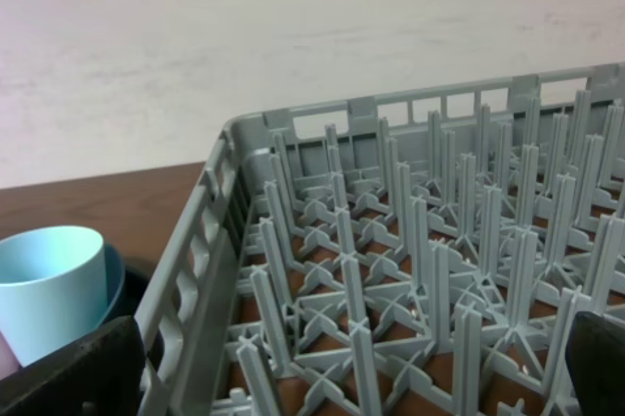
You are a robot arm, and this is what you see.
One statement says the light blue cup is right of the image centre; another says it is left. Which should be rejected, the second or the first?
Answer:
the first
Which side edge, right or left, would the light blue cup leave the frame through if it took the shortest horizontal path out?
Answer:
left
